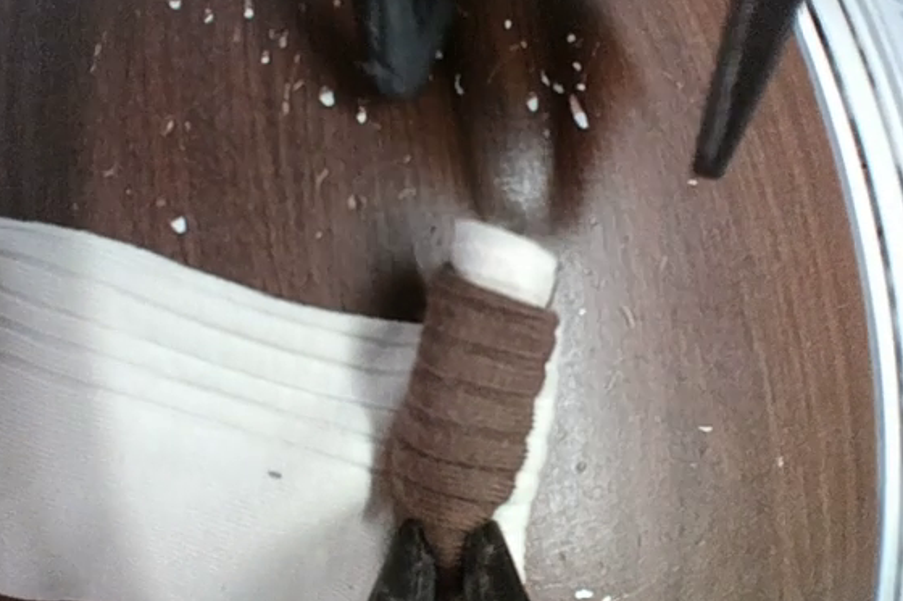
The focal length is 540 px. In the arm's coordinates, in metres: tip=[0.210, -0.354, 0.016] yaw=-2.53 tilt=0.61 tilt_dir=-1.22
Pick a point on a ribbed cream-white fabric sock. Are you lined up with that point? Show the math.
Ribbed cream-white fabric sock: pixel (147, 445)
Going straight down, the gripper lands at: (448, 545)
Error right in the picture ≈ -0.060 m
Error up in the picture ≈ 0.016 m
Picture right, in the arm's axes = (cos(yaw), sin(yaw)) = (cos(-2.53), sin(-2.53)) = (-0.819, -0.574)
Picture up, in the arm's axes = (-sin(yaw), cos(yaw)) = (0.574, -0.819)
Move = error right × picture right + error up × picture up = -0.060 × (-0.819, -0.574) + 0.016 × (0.574, -0.819) = (0.058, 0.021) m
Target = tip + move = (0.210, -0.354) + (0.058, 0.021) = (0.268, -0.333) m
Distance to move = √(0.058² + 0.021²) = 0.062 m
Lined up (within 0.02 m)? 0.062 ≥ 0.02, so no
